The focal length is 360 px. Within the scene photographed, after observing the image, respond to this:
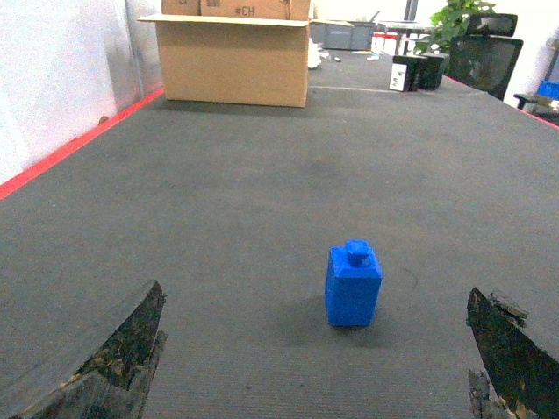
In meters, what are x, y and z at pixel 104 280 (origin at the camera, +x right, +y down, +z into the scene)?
(-0.204, 0.084, 0.418)

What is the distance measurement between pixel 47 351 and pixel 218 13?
102.0 cm

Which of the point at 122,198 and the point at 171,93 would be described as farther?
the point at 171,93

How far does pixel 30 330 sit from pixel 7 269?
12.2 centimetres

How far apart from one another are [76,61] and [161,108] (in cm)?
27.6

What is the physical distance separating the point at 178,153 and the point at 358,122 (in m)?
0.535

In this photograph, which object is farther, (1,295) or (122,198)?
(122,198)

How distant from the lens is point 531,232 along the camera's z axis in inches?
20.95

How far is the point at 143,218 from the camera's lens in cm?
53.8

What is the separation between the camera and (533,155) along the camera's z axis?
2.779 feet

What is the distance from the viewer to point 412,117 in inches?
43.32

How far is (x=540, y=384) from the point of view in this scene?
0.071m

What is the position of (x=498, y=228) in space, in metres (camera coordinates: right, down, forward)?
(0.340, 0.029, 0.540)

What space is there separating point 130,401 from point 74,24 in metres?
0.996

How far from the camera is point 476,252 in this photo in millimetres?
483

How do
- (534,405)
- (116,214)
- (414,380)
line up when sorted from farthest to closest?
(116,214) → (414,380) → (534,405)

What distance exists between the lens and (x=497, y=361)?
0.278ft

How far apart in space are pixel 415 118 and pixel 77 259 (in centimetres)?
99.0

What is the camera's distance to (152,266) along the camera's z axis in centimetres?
44.2

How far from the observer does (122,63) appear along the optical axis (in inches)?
42.36

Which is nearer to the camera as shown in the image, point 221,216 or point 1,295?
point 1,295

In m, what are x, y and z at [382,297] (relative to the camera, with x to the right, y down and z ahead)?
(0.118, 0.102, 0.402)

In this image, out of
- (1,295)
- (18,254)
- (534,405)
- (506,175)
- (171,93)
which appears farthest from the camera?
(171,93)
